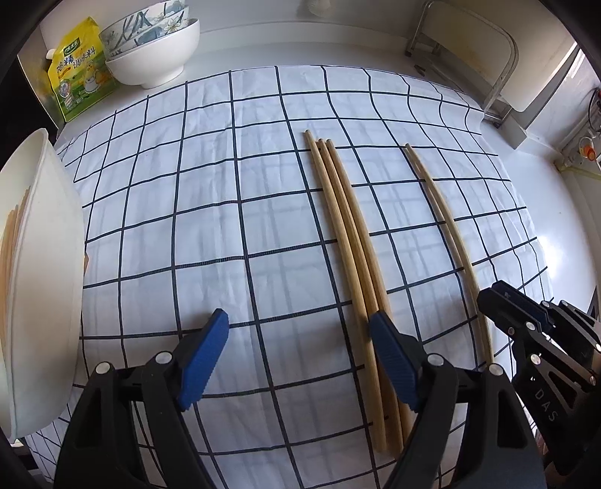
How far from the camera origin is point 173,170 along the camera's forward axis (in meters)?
0.156

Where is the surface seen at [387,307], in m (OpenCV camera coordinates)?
(0.052, 0.038, 0.127)

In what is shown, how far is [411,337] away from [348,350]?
0.145ft

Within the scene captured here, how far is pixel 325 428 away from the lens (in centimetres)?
10.1

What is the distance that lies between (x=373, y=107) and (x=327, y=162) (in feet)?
0.348

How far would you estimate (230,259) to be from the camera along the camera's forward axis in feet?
0.440

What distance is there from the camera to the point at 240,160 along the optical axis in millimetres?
163

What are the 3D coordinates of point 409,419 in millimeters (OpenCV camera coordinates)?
(68, 108, 101)

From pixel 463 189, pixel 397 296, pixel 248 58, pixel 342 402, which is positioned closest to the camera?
pixel 342 402

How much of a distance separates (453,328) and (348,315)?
0.262 feet

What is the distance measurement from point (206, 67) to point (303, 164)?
0.246 meters

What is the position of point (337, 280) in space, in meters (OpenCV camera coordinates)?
(0.022, 0.021, 0.135)

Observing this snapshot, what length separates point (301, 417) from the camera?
0.338ft

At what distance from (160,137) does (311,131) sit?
139 millimetres

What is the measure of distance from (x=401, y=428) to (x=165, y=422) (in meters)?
0.133

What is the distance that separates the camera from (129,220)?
138 millimetres

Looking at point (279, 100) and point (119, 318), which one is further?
point (279, 100)

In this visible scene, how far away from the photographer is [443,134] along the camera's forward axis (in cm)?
20.2

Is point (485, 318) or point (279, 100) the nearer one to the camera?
point (485, 318)

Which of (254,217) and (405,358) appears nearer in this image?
(405,358)

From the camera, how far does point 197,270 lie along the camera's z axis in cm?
12.9

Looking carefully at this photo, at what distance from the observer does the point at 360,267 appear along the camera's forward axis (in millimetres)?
135

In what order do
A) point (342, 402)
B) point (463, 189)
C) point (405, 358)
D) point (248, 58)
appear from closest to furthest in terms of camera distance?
point (405, 358)
point (342, 402)
point (463, 189)
point (248, 58)
